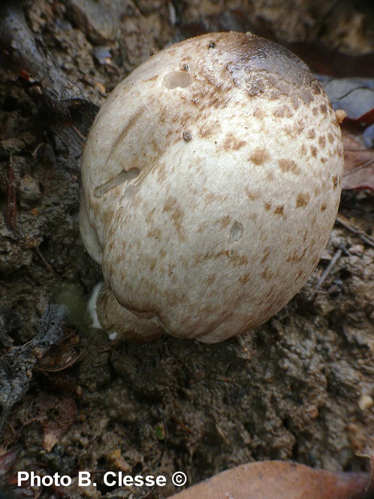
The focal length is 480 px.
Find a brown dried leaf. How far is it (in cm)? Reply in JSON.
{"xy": [57, 422], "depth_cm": 8.9}
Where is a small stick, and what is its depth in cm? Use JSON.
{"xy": [10, 199], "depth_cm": 9.3}
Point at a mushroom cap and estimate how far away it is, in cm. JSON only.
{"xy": [212, 184], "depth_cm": 6.8}
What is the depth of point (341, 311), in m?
0.098
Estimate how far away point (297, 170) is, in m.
0.070
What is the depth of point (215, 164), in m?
0.069
